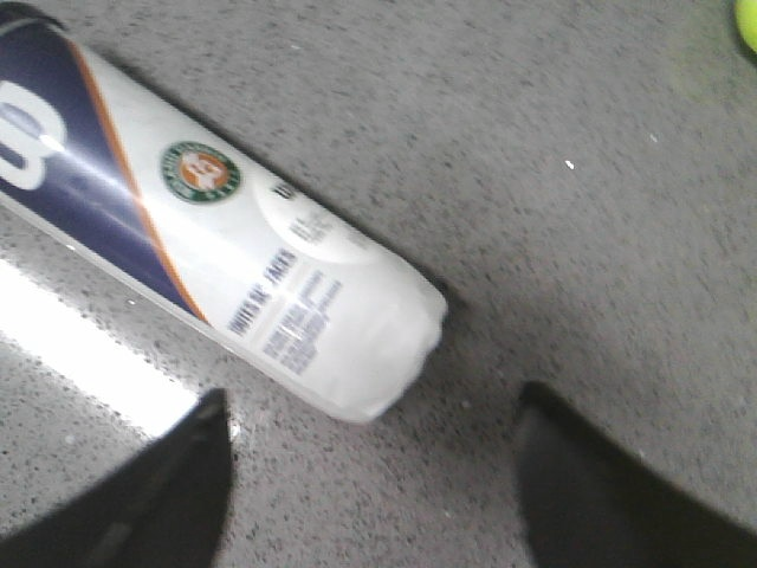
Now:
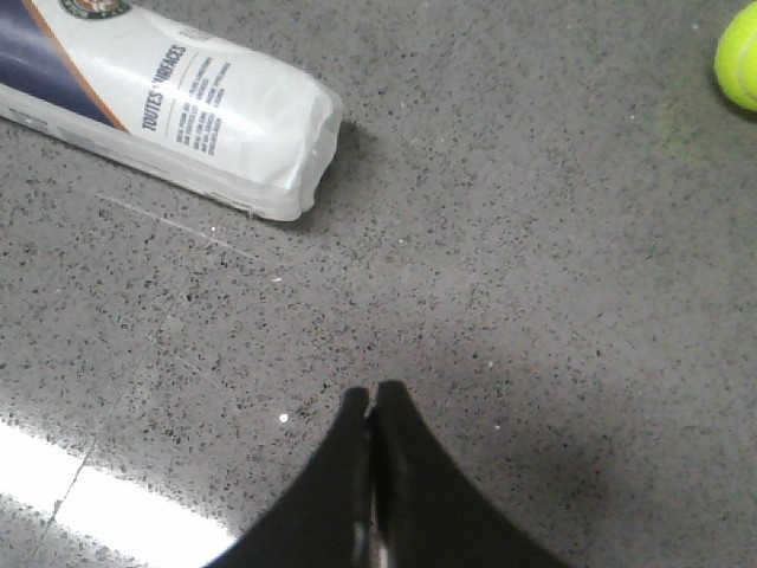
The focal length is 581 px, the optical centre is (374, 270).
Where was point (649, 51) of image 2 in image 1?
out of view
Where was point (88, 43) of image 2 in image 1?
[183, 227]
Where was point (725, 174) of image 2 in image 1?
out of view
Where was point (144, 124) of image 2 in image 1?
[231, 328]
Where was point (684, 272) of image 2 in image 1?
[739, 511]
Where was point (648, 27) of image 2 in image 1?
out of view
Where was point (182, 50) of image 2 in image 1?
[291, 258]
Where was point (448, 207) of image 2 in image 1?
hidden
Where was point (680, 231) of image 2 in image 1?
[749, 466]
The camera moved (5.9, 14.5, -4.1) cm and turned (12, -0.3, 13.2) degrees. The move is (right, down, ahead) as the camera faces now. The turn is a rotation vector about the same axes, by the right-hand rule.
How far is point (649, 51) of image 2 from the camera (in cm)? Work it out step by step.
Match in image 1: out of view, so can't triangulate
Depth by eye: about 37.6 cm
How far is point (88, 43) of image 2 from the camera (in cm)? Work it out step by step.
Match in image 1: (183, 227)
Lens distortion: small
With the camera's turn undone = (183, 227) rotated by (-12, 0.3, -13.2) degrees = (193, 393)
Shift in y = 393 - 43 = 350 px
Pixels from centre = 393 - 270 = 123 px
Depth = (focal length * move down - pixels from centre * move ahead) / shift = (581 * 14.5 - 123 * (-4.1)) / 350 = (8424.5 - (-504.3)) / 350 = 8928.8 / 350 = 25.5 cm
